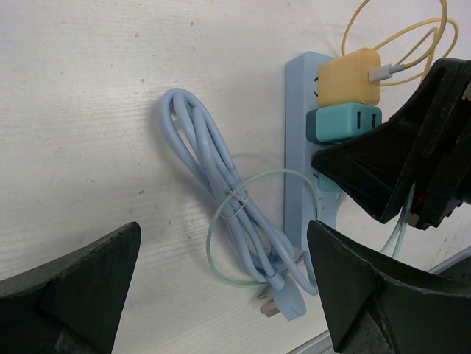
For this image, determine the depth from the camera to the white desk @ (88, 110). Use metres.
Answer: 0.189 metres
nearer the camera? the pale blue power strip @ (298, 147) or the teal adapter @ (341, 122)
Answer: the teal adapter
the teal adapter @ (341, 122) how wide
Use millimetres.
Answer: 26 millimetres
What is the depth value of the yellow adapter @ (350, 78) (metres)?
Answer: 0.216 metres
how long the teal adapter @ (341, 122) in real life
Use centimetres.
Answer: 5.8 centimetres
